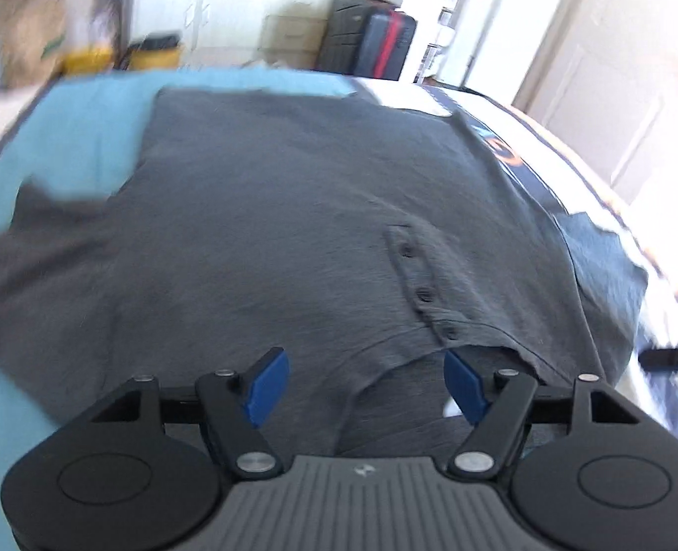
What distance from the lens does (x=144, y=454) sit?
6.0 cm

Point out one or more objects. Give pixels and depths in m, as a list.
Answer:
- light blue sheet (84, 115): 0.349 m
- dark grey henley shirt (268, 239): 0.248 m

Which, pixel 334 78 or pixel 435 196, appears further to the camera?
pixel 334 78

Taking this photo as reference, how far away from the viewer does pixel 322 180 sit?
1.017 feet

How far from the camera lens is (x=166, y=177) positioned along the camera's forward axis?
27.3 cm

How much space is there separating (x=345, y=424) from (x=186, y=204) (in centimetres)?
19.1

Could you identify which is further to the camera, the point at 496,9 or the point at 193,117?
the point at 496,9

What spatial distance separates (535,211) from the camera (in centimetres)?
36.6

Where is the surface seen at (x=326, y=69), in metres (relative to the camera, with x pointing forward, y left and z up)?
(1.326, 0.061, 0.826)

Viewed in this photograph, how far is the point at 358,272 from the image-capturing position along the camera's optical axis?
0.24 meters

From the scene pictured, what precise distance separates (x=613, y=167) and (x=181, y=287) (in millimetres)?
1839

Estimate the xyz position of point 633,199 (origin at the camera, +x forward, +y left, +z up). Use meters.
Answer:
(1.266, -1.332, 0.349)

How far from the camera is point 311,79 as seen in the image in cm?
52.0

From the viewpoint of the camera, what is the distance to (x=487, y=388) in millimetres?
92

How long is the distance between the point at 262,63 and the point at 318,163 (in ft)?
5.38

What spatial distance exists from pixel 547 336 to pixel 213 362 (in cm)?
23.1

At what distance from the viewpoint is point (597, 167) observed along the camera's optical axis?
4.594 feet

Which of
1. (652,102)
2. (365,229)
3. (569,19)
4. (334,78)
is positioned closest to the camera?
(365,229)
